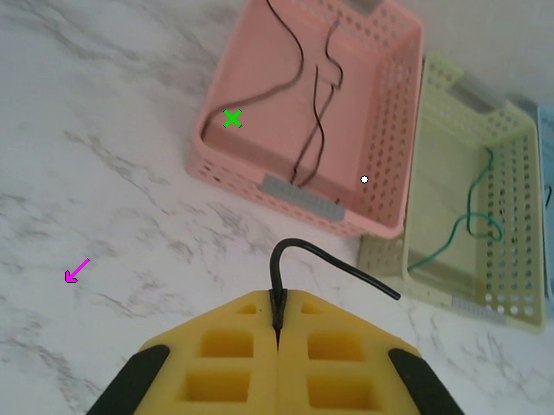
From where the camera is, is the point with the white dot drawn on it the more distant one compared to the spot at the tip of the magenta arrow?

yes

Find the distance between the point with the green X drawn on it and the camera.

364 millimeters

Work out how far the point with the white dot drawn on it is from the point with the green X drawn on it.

168 millimeters

